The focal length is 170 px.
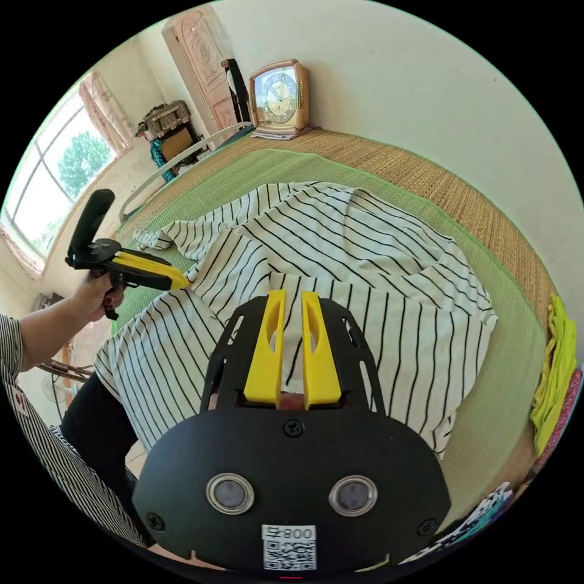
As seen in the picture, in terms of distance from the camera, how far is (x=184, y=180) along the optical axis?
0.546 meters

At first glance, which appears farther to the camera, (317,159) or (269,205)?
(317,159)

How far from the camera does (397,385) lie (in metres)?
0.156

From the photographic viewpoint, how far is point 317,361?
71 millimetres

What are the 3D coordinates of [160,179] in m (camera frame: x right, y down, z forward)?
(-2.011, -1.739, 1.720)

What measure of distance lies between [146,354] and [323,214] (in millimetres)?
416

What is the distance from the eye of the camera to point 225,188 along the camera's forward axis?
41.4 cm

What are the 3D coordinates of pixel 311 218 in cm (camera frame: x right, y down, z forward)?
(3.2, -13.9, 28.7)

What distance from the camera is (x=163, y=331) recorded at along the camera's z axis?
9.69 inches

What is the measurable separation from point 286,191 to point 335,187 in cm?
10.7

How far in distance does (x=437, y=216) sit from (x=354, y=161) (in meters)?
0.266

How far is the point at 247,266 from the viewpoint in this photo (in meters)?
0.262

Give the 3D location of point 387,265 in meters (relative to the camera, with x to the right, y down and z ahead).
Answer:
(0.135, -0.042, 0.218)

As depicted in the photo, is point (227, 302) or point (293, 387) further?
point (227, 302)

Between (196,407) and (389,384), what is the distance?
9.93 inches

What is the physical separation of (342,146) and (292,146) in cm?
17.6

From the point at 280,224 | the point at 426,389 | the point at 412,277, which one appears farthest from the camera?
the point at 280,224

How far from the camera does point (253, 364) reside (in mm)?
69

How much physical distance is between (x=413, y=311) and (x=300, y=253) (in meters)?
0.181

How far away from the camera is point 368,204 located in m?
0.277

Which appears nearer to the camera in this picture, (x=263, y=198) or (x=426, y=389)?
(x=426, y=389)

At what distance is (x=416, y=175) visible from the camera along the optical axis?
0.301 meters

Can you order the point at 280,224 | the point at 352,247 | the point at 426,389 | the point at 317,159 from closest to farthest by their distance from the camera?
the point at 426,389
the point at 352,247
the point at 280,224
the point at 317,159
